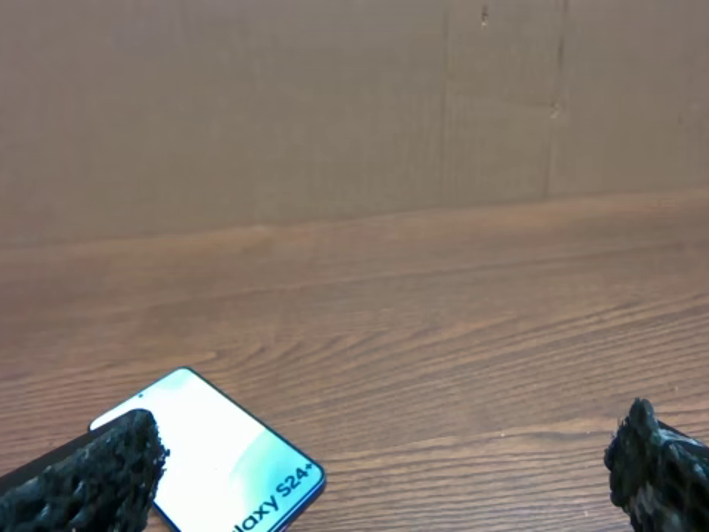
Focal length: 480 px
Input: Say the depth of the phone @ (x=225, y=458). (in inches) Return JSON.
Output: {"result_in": 11.5}
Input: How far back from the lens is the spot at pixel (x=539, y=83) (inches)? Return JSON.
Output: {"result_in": 22.5}
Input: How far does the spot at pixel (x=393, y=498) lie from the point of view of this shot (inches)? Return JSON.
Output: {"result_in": 10.6}
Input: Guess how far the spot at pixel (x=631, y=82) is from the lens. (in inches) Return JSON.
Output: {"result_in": 22.7}
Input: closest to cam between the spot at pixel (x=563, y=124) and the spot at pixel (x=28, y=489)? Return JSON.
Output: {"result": "spot at pixel (x=28, y=489)"}
